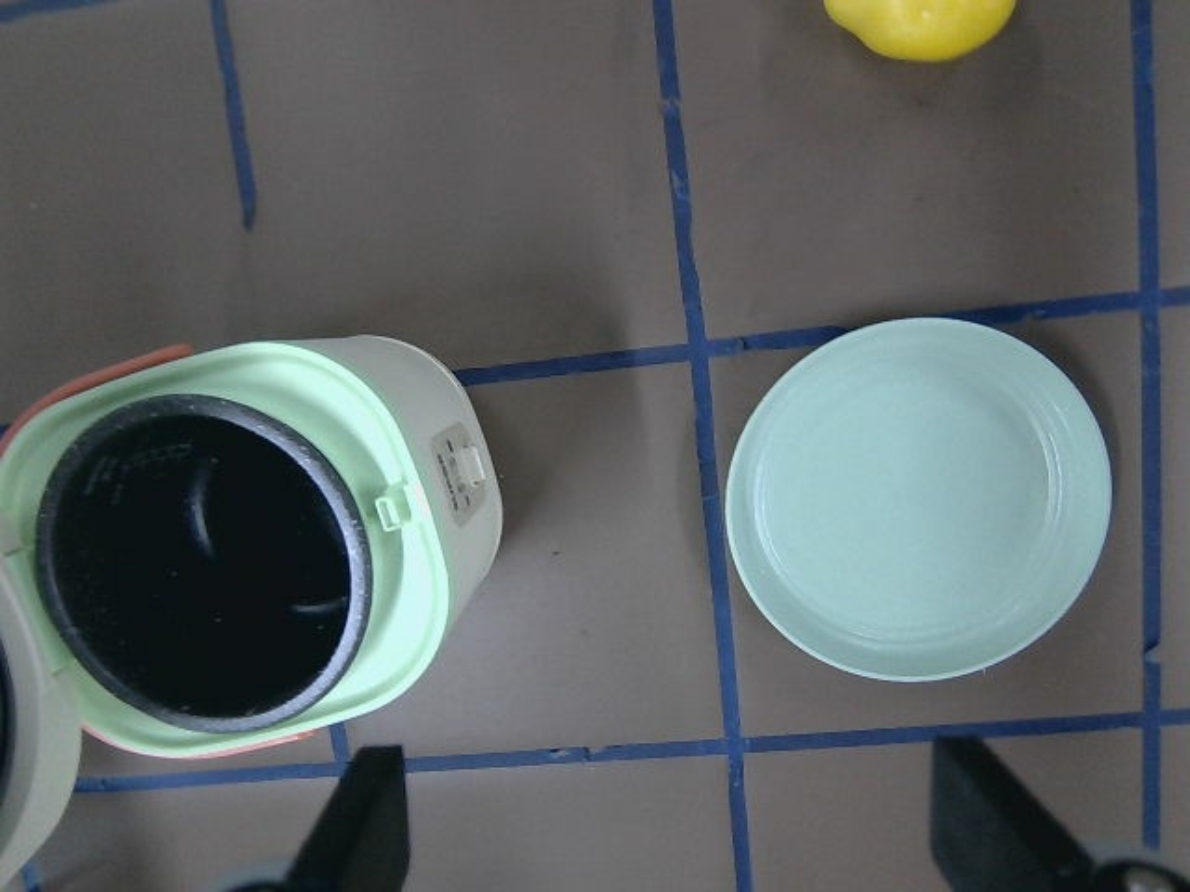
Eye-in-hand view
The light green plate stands 1.7 centimeters high.
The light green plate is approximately 20.2 centimeters in width.
